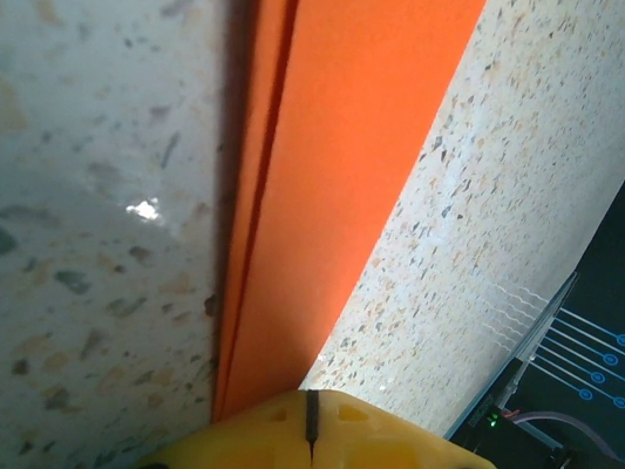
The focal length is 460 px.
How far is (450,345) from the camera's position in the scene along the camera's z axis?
0.642ft

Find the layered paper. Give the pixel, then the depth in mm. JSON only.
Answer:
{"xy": [339, 143], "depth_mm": 61}

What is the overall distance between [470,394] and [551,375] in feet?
1.474

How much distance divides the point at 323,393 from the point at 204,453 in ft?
0.091

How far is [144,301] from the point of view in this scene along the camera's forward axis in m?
0.051

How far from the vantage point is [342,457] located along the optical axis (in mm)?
65

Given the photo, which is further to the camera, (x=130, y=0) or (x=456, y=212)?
(x=456, y=212)

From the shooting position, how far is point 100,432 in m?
0.055

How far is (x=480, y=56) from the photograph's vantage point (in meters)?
0.088

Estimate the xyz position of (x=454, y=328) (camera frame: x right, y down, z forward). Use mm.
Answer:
(57, 38, 183)

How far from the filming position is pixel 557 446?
1.299ft

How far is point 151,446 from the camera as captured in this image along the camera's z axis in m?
0.064

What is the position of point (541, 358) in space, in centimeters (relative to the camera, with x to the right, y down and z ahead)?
(35.3, 19.1, 70.1)

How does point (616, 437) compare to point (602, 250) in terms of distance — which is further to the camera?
point (616, 437)

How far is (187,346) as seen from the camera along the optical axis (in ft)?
0.197

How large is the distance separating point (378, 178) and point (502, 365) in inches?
15.90

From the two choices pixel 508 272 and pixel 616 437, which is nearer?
pixel 508 272

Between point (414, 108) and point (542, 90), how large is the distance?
78 mm
